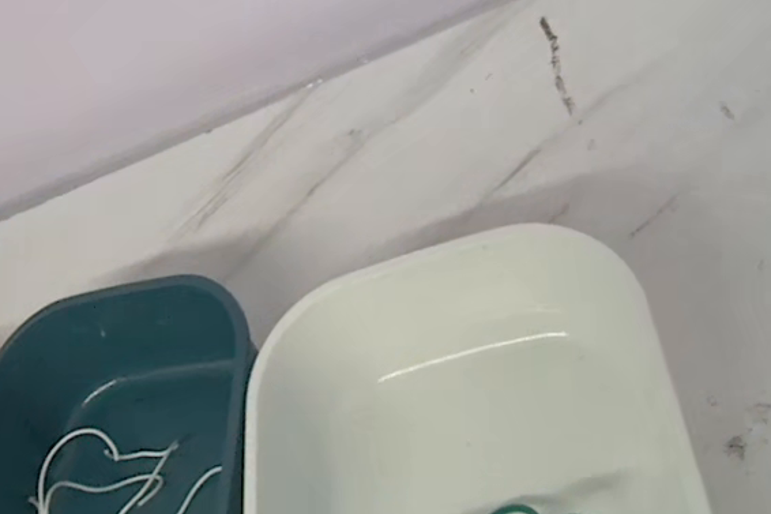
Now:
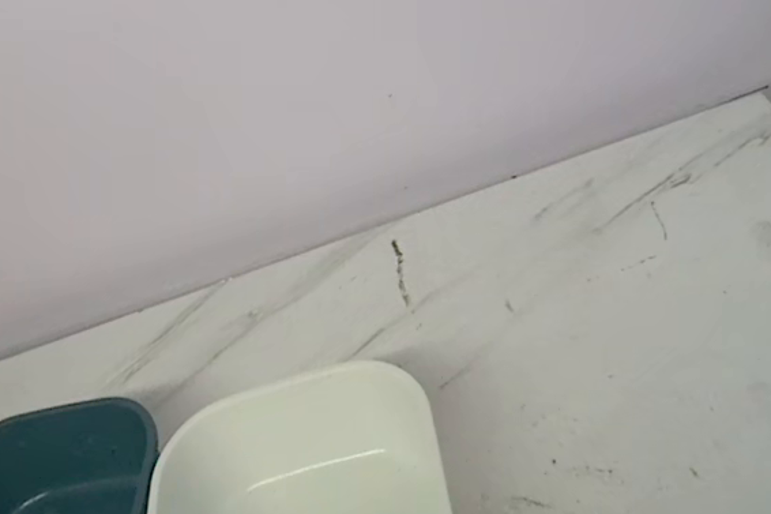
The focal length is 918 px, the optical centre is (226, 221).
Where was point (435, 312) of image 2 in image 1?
[613, 123]
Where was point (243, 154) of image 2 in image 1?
out of view
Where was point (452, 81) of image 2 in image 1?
out of view
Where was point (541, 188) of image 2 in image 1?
out of view
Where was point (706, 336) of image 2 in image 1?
out of view
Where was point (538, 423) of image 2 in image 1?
out of view
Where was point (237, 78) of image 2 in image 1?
out of view
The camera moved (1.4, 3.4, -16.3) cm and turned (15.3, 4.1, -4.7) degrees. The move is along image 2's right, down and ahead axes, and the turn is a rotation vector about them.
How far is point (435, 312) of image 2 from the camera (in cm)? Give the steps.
Same point in image 1: (613, 123)
Lens distortion: small
Corrected for the turn = (613, 123) rotated by (-15.3, -4.1, 4.7) degrees = (538, 398)
Shift in x = 538 - 435 = 103 px
Pixels from centre = 538 - 226 = 312 px
Depth = (focal length · move right - pixels from centre · move ahead) / shift = (918 · 1.4 - 312 · (-16.3)) / 103 = (1285.2 - (-5085.6)) / 103 = 6370.8 / 103 = 61.9 cm
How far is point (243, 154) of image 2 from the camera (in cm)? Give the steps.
Same point in image 1: out of view, so can't triangulate
Depth by eye ≈ 71.7 cm
